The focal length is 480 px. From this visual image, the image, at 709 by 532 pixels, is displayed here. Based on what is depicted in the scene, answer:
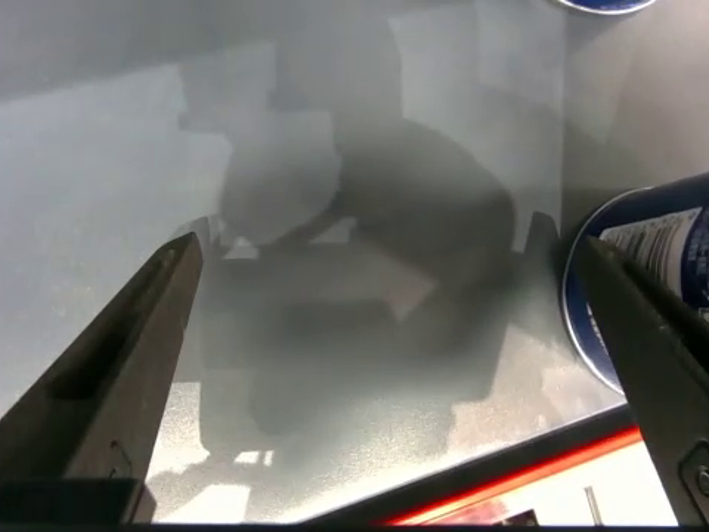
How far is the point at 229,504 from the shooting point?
0.15 metres

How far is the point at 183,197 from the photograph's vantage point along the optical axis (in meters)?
0.14

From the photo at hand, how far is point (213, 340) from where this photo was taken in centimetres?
14.6

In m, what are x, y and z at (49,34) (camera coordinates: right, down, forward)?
(-0.088, -0.066, 0.138)

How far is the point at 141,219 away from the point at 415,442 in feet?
0.36

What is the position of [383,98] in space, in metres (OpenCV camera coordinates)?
(0.009, -0.052, 0.150)

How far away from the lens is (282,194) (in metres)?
0.15

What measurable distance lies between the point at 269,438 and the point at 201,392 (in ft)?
0.08

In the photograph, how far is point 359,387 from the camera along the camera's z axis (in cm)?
15.1

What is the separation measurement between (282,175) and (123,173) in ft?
0.15

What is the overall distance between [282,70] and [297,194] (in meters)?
0.04

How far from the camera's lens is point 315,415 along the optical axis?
5.90 inches

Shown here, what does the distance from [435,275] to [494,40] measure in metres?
0.08

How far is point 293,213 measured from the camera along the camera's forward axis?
148mm

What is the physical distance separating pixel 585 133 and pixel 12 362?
19.2 centimetres

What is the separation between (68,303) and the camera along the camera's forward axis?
0.463 ft

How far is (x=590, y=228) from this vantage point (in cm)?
15.7

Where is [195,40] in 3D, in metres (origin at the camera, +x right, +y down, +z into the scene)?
(-0.047, -0.067, 0.143)
